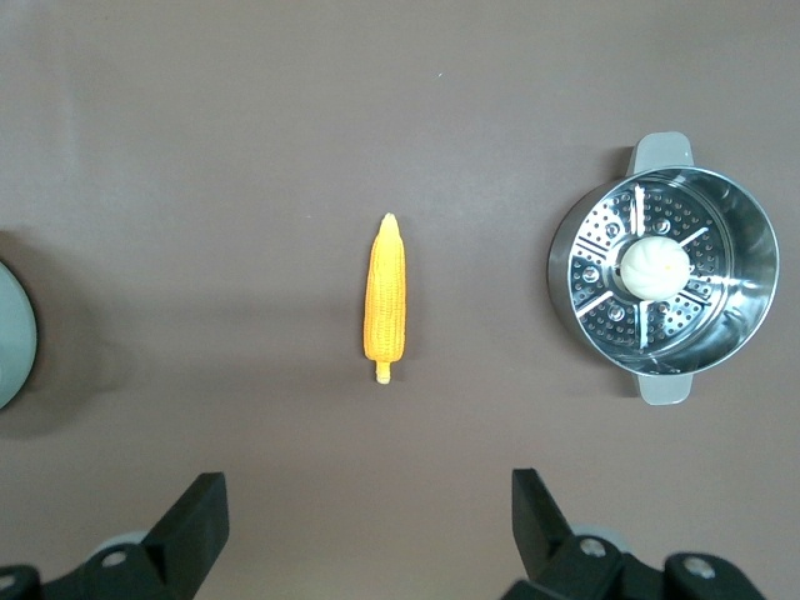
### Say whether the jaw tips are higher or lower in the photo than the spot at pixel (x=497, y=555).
higher

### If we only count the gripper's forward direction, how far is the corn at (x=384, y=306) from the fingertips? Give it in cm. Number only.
41.1

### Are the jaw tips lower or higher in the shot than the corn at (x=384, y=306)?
lower

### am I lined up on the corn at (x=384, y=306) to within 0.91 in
yes

